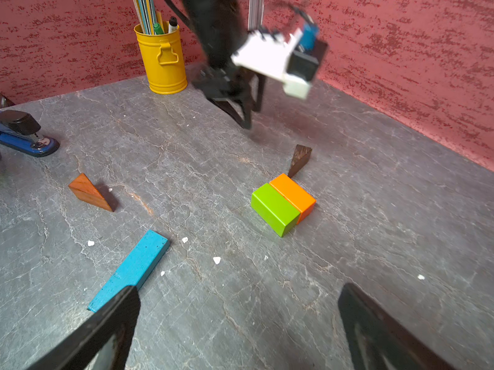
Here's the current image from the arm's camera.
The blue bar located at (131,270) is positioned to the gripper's left.
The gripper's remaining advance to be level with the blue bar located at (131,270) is ten centimetres.
